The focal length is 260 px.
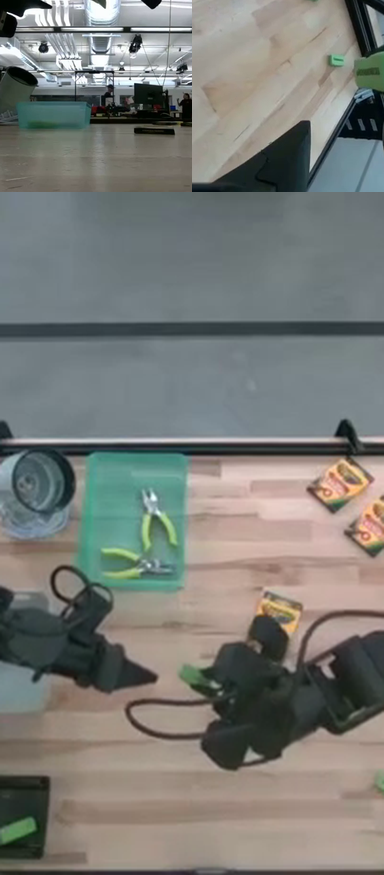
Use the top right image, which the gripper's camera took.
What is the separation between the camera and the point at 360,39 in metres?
0.62

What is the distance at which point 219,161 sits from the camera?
312 mm

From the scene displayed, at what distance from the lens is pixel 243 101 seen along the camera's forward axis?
342 millimetres

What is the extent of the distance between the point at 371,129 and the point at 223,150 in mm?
541

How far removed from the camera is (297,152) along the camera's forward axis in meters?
0.08

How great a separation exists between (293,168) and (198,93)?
24.3 centimetres

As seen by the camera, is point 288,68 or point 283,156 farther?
point 288,68

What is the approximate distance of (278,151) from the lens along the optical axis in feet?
0.26

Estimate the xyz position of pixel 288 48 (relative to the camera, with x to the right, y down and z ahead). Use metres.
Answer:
(0.002, -0.078, 0.416)

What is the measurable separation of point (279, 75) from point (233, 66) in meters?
0.09

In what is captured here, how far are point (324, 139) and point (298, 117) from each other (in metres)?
0.09

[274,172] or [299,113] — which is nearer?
[274,172]

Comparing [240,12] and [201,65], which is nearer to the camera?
[201,65]

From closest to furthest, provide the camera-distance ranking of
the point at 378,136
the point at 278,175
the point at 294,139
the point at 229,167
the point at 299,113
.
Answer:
the point at 278,175 → the point at 294,139 → the point at 229,167 → the point at 299,113 → the point at 378,136

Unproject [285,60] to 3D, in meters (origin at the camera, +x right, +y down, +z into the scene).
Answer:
(-0.003, -0.057, 0.408)

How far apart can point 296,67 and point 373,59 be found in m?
0.29

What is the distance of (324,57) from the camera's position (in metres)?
0.50

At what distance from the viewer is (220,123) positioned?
31.4 cm

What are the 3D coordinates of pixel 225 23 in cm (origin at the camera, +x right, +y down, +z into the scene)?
(-7.6, -9.0, 32.4)

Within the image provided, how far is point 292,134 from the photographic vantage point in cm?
9.2

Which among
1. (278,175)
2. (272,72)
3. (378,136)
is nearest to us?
(278,175)

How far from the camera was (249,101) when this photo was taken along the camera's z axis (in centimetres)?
35.0
